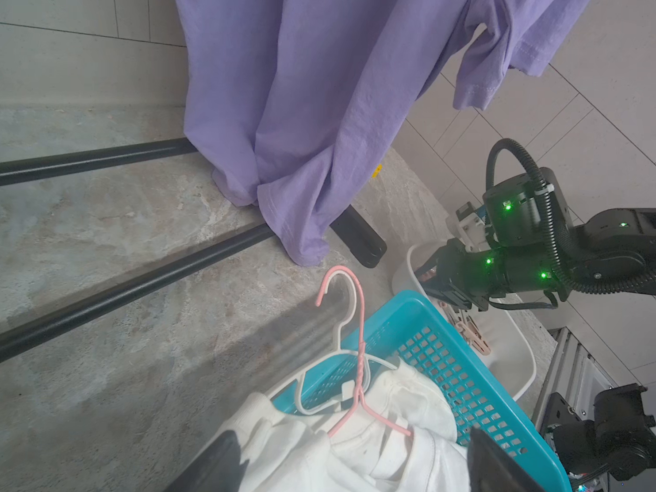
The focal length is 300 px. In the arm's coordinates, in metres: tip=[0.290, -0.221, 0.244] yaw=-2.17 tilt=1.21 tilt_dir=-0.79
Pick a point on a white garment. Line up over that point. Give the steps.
White garment: at (328, 488)
Going straight down, the gripper lands at: (271, 479)
Error right in the picture ≈ 0.041 m
Error up in the picture ≈ -0.001 m
Picture right, in the arm's axes = (cos(yaw), sin(yaw)) = (cos(-2.17), sin(-2.17)) = (-0.564, -0.826)
Picture up, in the arm's axes = (-sin(yaw), cos(yaw)) = (0.826, -0.564)
Move = error right * picture right + error up * picture up = 0.041 * (-0.564, -0.826) + (-0.001) * (0.826, -0.564) = (-0.024, -0.033) m
Target = tip + move = (0.290, -0.221) + (-0.024, -0.033) = (0.266, -0.254) m
Distance to move = sqrt((-0.024)^2 + (-0.033)^2) = 0.041 m
Already lined up (within 0.02 m)? 0.041 >= 0.02, so no
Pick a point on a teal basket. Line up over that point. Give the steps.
Teal basket: at (407, 329)
Going straight down, the gripper lands at: (271, 479)
Error right in the picture ≈ 0.154 m
Error up in the picture ≈ 0.155 m
Picture right, in the arm's axes = (cos(yaw), sin(yaw)) = (cos(-2.17), sin(-2.17)) = (-0.564, -0.826)
Picture up, in the arm's axes = (-sin(yaw), cos(yaw)) = (0.826, -0.564)
Move = error right * picture right + error up * picture up = 0.154 * (-0.564, -0.826) + 0.155 * (0.826, -0.564) = (0.041, -0.215) m
Target = tip + move = (0.290, -0.221) + (0.041, -0.215) = (0.331, -0.436) m
Distance to move = sqrt(0.041^2 + (-0.215)^2) = 0.219 m
Already lined up (within 0.02 m)? 0.219 >= 0.02, so no
